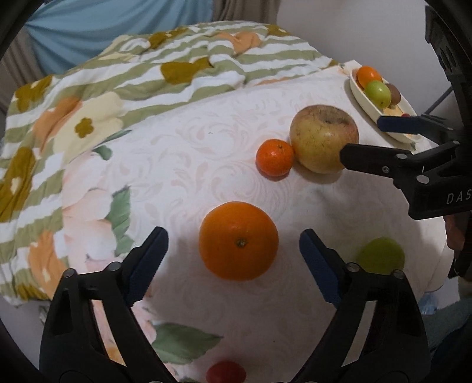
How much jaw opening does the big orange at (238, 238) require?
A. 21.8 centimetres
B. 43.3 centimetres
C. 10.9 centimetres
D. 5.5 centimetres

D

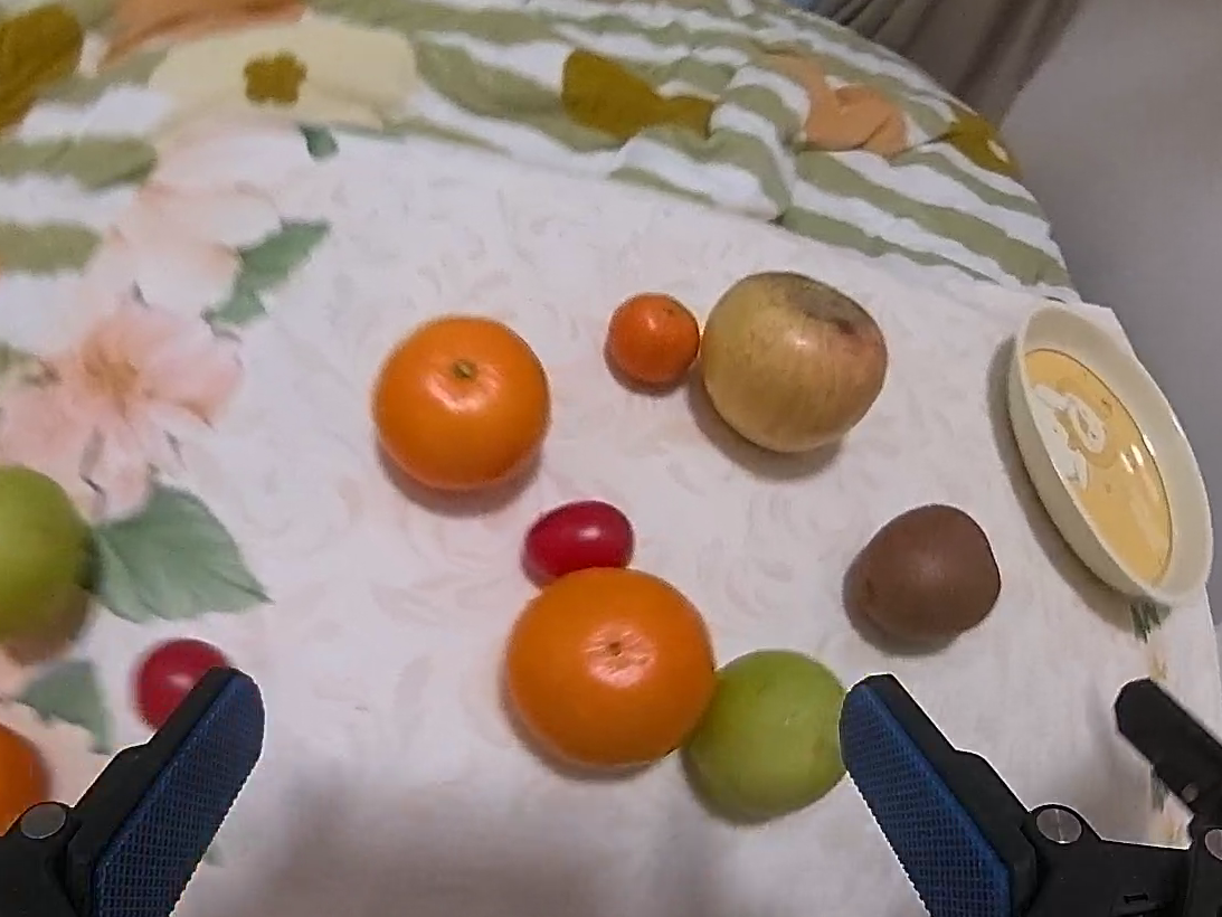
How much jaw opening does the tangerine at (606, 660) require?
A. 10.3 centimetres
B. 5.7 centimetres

B

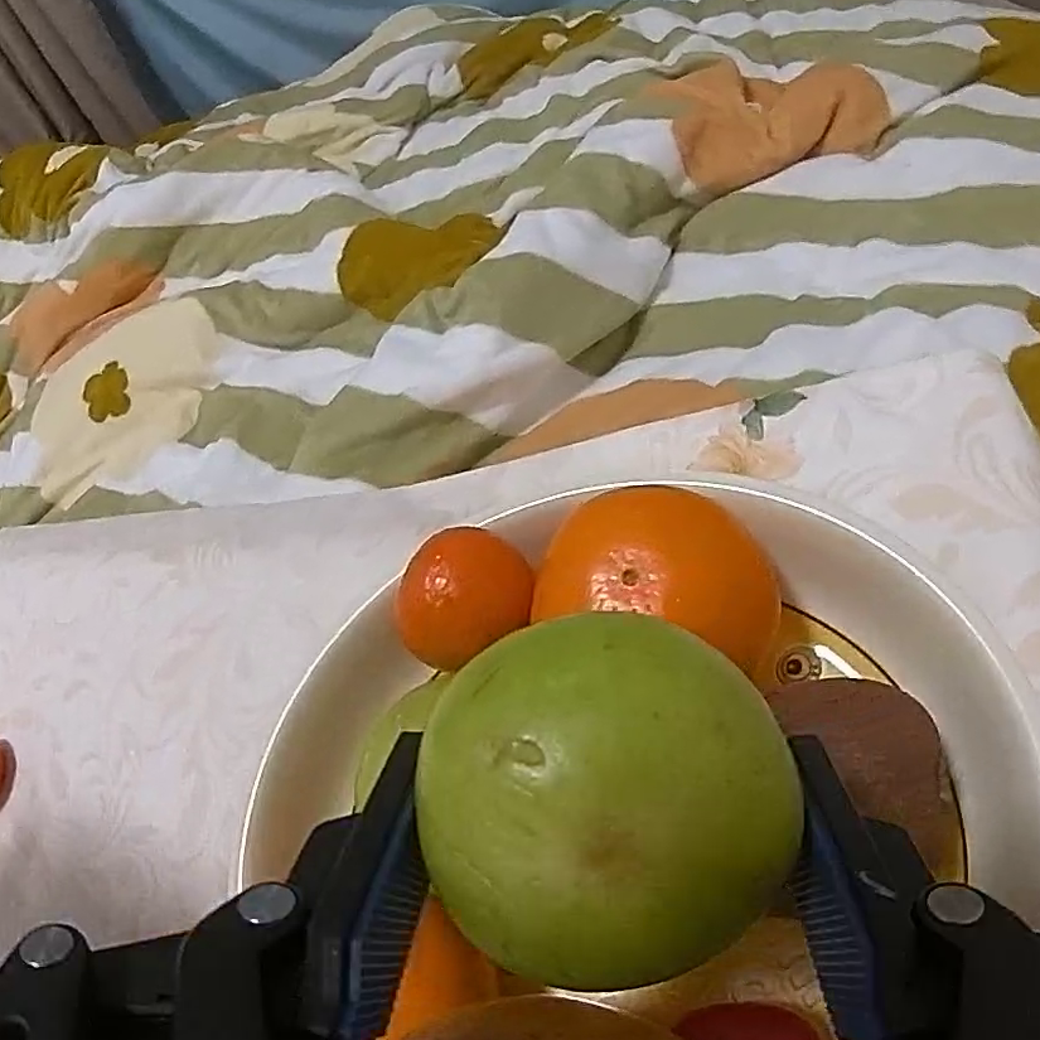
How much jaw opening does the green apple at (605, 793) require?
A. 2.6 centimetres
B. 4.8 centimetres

B

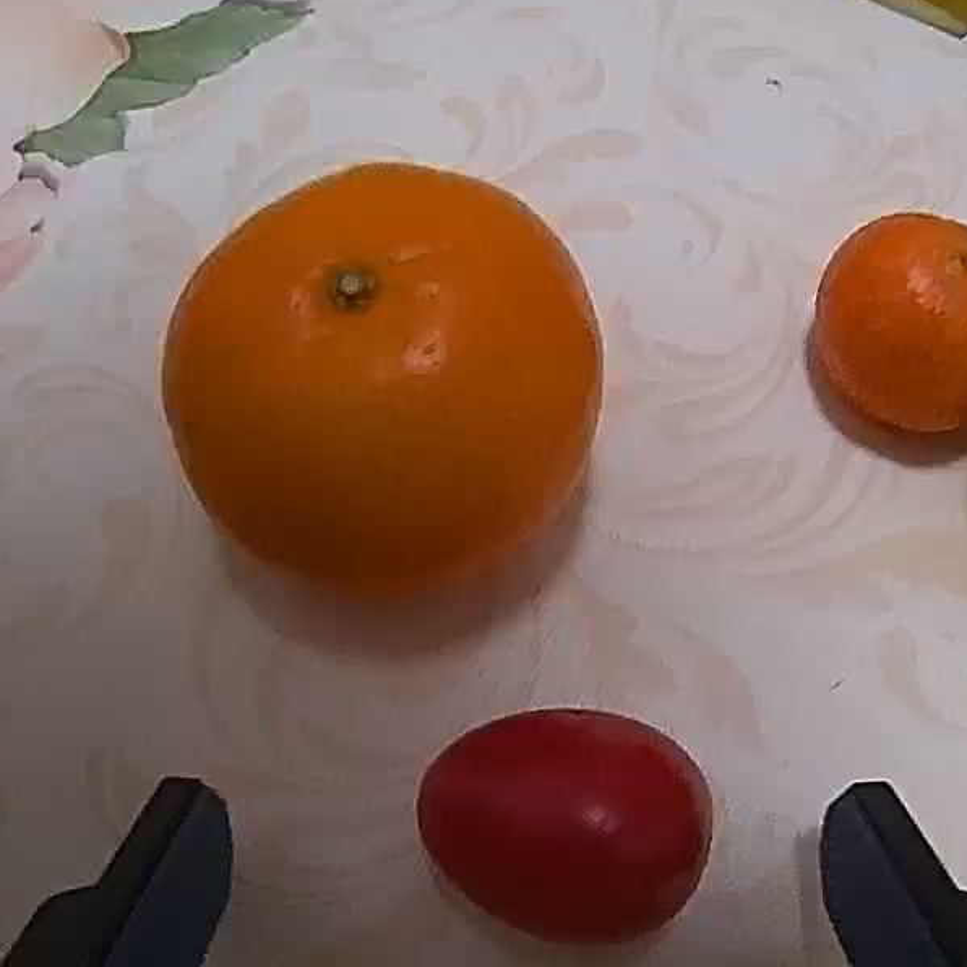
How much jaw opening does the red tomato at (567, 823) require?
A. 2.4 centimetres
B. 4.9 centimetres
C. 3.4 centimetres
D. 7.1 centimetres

C

